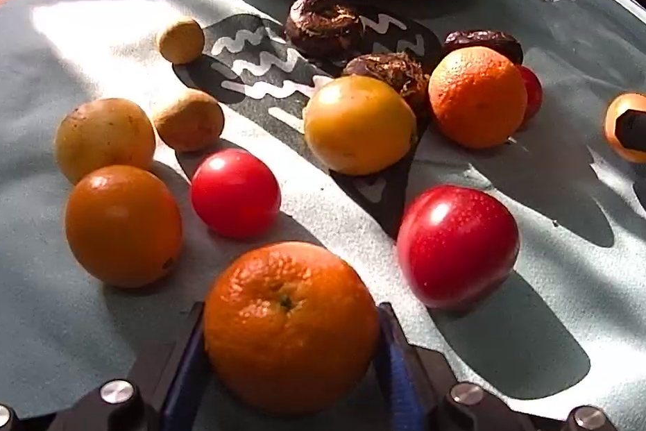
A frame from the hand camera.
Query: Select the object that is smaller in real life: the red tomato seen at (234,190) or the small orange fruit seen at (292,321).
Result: The red tomato
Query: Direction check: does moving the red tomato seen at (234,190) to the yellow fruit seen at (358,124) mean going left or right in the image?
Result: Right
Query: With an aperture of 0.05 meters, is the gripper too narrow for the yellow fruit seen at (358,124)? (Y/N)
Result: N
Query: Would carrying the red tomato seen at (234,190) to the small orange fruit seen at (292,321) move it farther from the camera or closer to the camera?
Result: Closer
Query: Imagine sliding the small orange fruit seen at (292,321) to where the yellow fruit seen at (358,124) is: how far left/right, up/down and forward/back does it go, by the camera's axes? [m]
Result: Right by 0.023 meters; up by 0.054 meters; forward by 0.052 meters
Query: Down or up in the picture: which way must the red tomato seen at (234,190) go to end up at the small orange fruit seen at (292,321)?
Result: Down
